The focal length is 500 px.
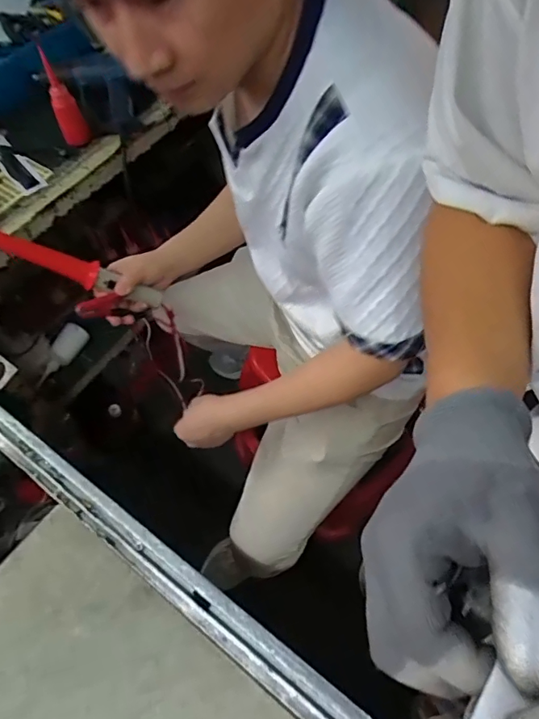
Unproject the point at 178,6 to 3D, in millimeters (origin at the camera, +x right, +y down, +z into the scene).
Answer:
(-62, -242, 341)

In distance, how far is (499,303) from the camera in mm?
313

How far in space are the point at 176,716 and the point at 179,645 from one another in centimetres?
6.0

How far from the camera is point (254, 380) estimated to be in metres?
0.904

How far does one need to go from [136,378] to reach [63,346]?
10.22 inches

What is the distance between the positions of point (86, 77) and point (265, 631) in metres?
1.037

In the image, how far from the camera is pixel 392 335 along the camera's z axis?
486 mm

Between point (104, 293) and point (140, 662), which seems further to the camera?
point (104, 293)

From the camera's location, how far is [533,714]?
159 mm

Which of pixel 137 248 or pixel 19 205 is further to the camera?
pixel 137 248

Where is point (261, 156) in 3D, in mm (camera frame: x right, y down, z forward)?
(-9, -211, 518)

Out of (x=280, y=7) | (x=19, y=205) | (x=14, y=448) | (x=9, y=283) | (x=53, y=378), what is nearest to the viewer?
(x=280, y=7)

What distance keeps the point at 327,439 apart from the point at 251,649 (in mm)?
285

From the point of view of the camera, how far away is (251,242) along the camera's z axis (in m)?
0.671

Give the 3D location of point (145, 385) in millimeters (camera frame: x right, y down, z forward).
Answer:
(-343, 73, 1377)

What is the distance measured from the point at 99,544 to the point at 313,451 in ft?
0.982

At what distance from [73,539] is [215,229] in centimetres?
49.2

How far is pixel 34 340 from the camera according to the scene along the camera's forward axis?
3.593 ft

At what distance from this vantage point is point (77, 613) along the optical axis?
539mm

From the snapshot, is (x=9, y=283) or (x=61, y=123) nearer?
(x=61, y=123)

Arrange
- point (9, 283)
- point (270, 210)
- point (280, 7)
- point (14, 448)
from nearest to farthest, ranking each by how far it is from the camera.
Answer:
point (280, 7) < point (270, 210) < point (14, 448) < point (9, 283)

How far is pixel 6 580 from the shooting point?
21.86 inches

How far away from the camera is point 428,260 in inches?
13.82
